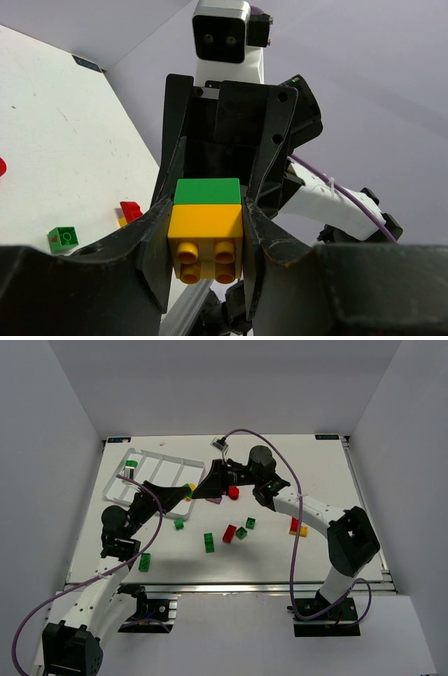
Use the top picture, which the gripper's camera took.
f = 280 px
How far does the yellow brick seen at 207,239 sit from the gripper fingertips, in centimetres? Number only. 3.6
